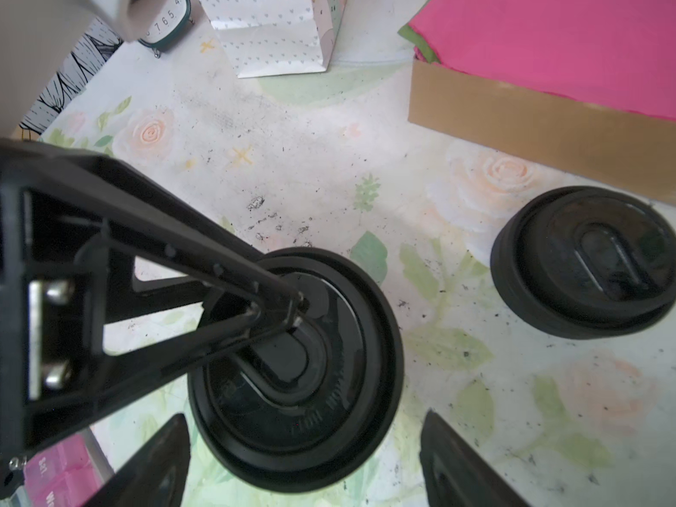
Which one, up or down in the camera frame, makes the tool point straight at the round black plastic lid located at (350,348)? up
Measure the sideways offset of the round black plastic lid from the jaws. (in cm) right by 1.5cm
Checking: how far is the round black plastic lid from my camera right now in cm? 10.3cm
